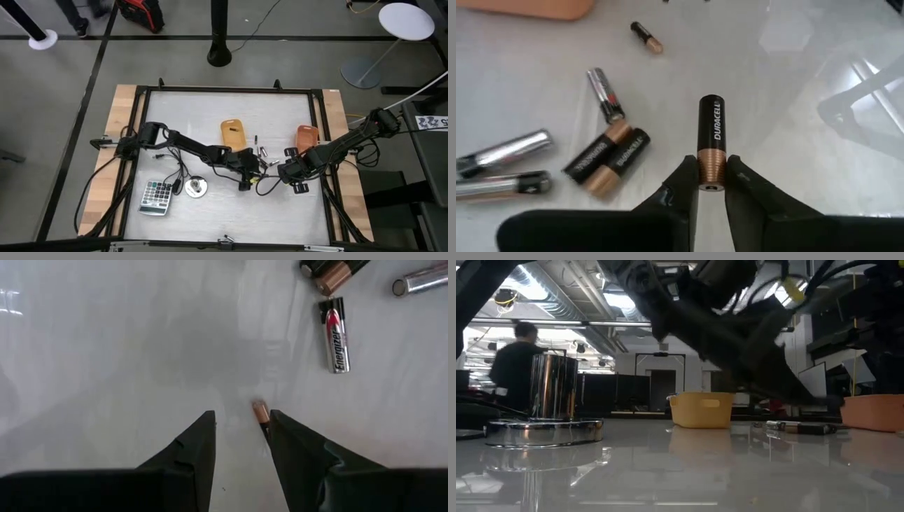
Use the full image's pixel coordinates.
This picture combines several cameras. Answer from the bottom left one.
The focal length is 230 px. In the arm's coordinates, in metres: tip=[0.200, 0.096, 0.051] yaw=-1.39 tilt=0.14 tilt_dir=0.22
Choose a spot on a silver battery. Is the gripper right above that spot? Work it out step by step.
Silver battery: pixel (336, 335)
Spot straight below the gripper: (237, 393)
Offset right in the image ≈ 0.062 m
Offset up in the image ≈ 0.041 m
Image right, in the arm's axes = (cos(yaw), sin(yaw)) = (cos(-1.39), sin(-1.39)) = (0.180, -0.984)
Image up, in the arm's axes = (-sin(yaw), cos(yaw)) = (0.984, 0.180)
Move = offset right * image right + offset up * image up = 0.062 * (0.180, -0.984) + 0.041 * (0.984, 0.180) = (0.052, -0.054) m
New position = tip + move = (0.200, 0.096) + (0.052, -0.054) = (0.252, 0.042) m
Distance to move = sqrt(0.052^2 + (-0.054)^2) = 0.075 m
Lined up (within 0.02 m)? 0.075 >= 0.02, so no
